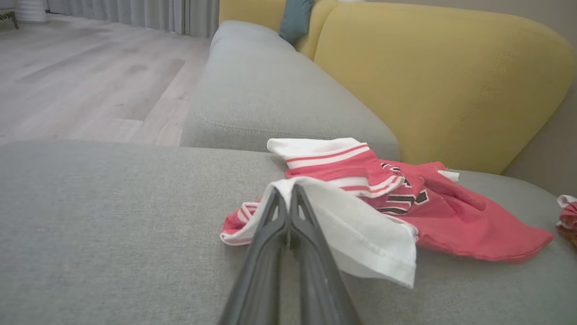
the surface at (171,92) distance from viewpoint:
136.1 centimetres
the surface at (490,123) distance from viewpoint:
52.3 centimetres
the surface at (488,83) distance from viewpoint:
48.3 centimetres
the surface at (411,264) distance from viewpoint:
13.6 centimetres
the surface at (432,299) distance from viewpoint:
18.3 centimetres
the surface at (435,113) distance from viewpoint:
57.6 centimetres
